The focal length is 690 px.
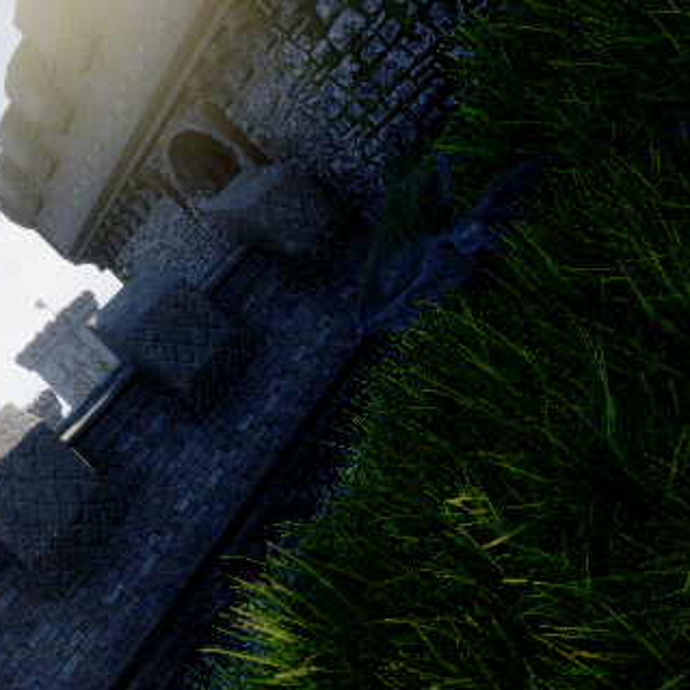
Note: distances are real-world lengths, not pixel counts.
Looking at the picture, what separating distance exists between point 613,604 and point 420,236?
15.1ft

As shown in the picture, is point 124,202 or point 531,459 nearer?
point 531,459

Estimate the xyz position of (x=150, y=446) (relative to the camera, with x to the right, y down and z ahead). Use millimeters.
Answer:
(-2931, 1485, 10409)

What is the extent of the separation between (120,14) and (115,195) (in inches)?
254

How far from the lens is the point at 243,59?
11375mm

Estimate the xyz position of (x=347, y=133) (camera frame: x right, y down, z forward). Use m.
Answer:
(0.03, -3.60, 11.52)

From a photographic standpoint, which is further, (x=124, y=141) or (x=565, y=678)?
(x=124, y=141)

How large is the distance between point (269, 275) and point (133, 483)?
4023 millimetres

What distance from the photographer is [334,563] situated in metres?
4.88

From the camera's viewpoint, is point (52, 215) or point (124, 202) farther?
point (52, 215)

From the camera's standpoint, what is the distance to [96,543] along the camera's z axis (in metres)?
9.54

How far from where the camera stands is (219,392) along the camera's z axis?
1077cm

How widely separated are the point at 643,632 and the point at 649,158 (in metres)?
2.98

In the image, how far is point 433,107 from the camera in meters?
10.2

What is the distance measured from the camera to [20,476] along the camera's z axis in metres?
8.95

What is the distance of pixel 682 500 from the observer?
3.66 metres

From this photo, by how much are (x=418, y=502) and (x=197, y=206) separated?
42.3ft

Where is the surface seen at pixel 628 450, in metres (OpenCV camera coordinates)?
(1.48, 0.52, 4.32)

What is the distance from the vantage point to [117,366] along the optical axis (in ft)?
46.8

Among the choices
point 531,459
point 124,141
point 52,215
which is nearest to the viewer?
point 531,459

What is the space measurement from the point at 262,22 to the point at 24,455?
7.47 metres

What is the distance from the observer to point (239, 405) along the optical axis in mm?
11238

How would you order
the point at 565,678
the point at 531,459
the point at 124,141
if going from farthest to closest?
the point at 124,141 > the point at 531,459 > the point at 565,678
